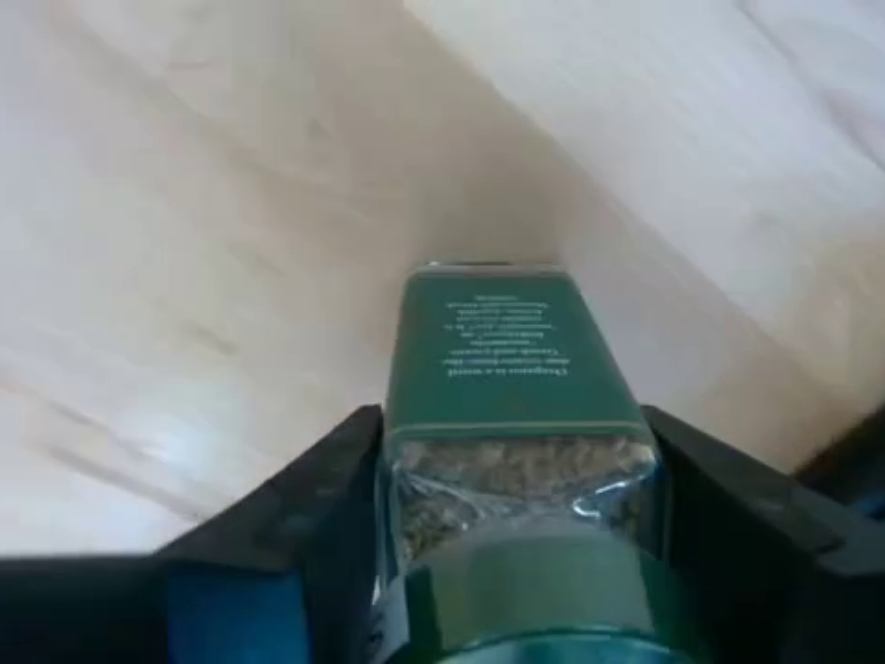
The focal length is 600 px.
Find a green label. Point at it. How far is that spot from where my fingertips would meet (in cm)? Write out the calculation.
Where the fingertips would meet: pixel (519, 435), depth: about 10.9 cm
Green label: pixel (506, 369), depth: about 9.8 cm
Forward = object depth - fingertip depth = 9.8 - 10.9 = -1.1 cm
Right of the fingertips: about -0.3 cm
Down from the fingertips: about -1.3 cm
Total distance = sqrt(forward^2 + right^2 + down^2) = sqrt((-1.1)^2 + (-0.3)^2 + (-1.3)^2) = 1.7 cm
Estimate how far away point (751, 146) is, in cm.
14.0
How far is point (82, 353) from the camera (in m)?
0.16
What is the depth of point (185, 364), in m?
0.16
